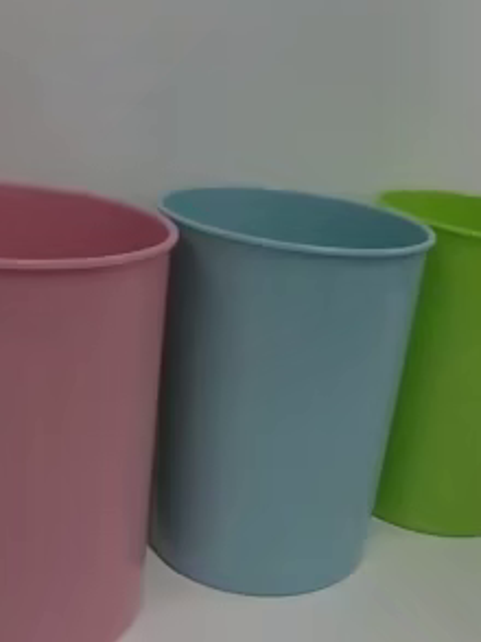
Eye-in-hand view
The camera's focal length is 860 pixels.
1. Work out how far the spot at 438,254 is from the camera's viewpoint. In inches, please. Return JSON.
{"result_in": 21.9}
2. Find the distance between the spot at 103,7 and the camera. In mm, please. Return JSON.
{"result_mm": 534}
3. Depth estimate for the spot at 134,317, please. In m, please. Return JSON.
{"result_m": 0.415}
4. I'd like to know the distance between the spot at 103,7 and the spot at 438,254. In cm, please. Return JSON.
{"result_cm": 24.7}
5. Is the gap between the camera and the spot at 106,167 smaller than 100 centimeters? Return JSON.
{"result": true}
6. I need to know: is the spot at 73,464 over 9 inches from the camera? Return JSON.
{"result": true}
